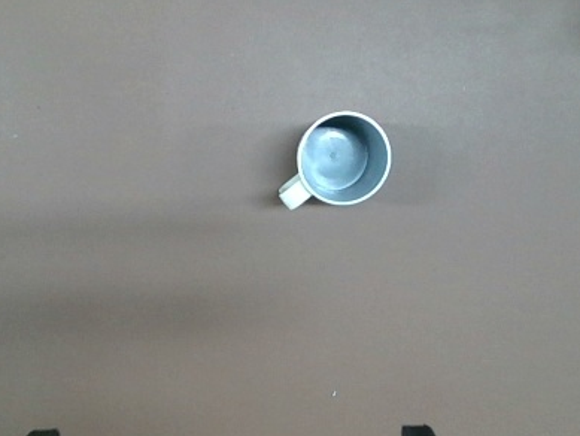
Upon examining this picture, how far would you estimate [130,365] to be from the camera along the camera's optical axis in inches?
24.86

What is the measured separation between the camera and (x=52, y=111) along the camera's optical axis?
587 mm

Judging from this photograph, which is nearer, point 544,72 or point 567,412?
point 544,72

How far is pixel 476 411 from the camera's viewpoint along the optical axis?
2.130 feet

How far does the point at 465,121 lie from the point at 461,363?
0.863 ft

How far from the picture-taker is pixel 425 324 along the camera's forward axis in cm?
63.3

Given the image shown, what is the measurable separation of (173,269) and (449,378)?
0.33m

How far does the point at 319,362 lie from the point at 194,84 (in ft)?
1.07

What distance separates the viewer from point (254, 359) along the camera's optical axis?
2.080 ft

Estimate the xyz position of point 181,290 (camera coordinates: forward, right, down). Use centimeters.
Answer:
(62.0, -11.8, 7.8)

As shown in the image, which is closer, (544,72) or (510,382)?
(544,72)

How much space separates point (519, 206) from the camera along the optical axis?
0.61 metres

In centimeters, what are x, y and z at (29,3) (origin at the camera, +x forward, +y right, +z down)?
(56.9, -26.2, -21.5)

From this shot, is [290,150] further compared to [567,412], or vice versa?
[567,412]

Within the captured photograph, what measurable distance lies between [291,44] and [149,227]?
0.786 ft

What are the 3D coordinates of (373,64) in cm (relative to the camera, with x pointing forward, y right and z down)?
(58.9, 8.4, -15.5)

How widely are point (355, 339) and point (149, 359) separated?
0.747ft

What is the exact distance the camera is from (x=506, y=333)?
63.6 cm

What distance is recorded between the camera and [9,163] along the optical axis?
59.3 cm

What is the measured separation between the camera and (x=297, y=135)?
59.8 centimetres

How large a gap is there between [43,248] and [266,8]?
342mm
